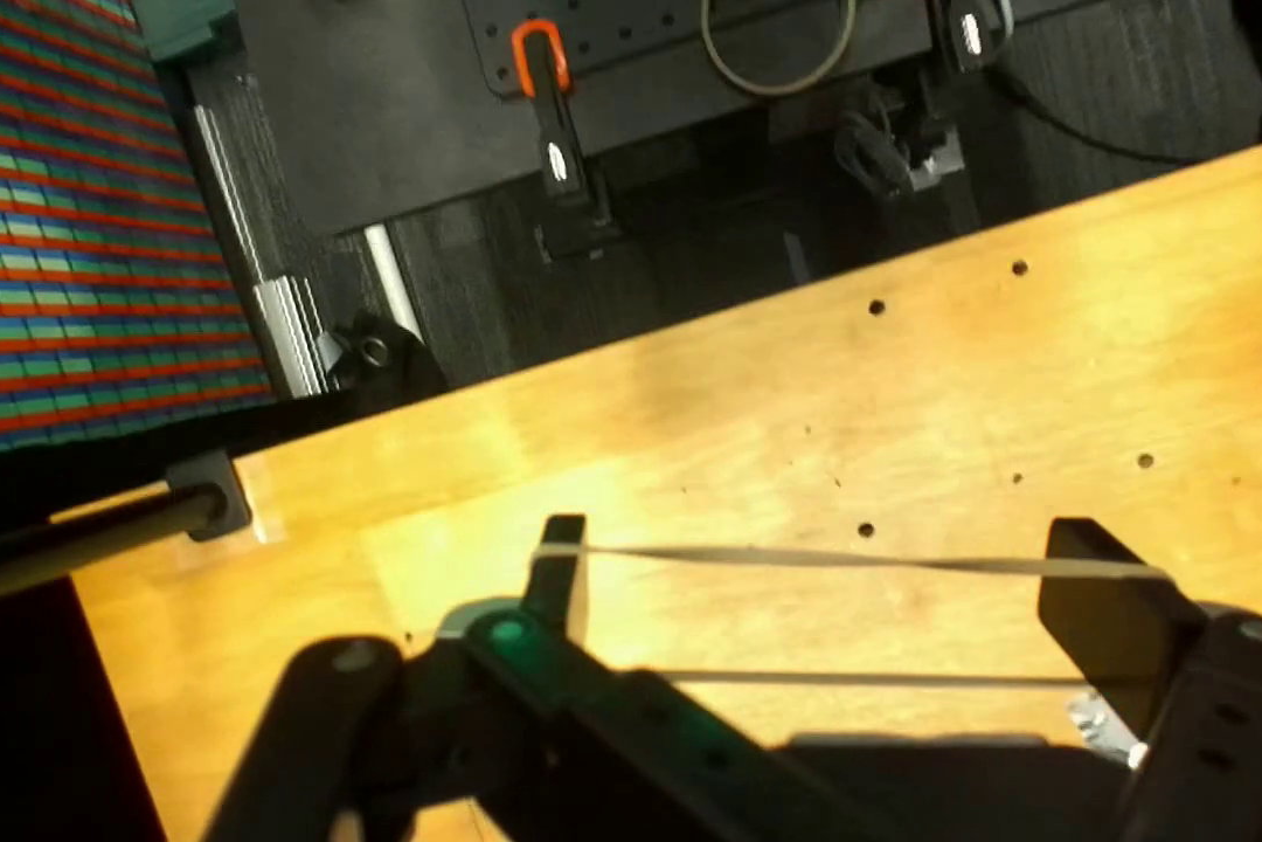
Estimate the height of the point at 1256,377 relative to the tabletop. 0 cm.
